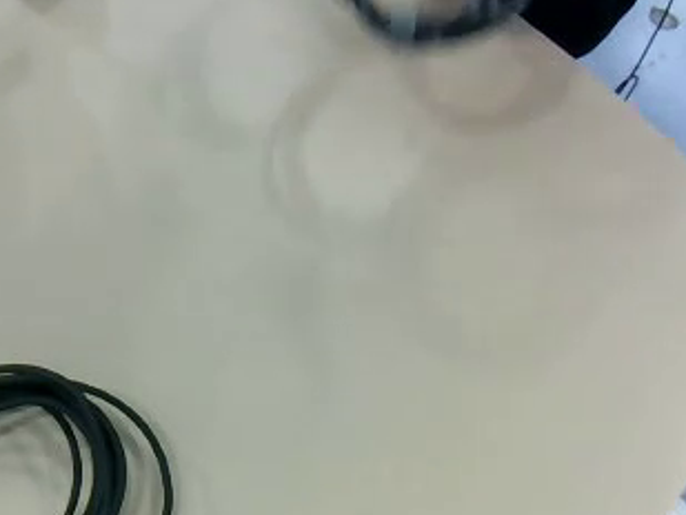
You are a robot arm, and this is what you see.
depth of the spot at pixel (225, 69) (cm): 49.7
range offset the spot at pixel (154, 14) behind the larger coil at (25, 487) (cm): 14.5
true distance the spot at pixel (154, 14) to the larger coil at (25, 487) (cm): 31.7
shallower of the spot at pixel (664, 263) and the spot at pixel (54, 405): spot at pixel (54, 405)
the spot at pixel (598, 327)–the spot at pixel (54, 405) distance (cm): 30.4
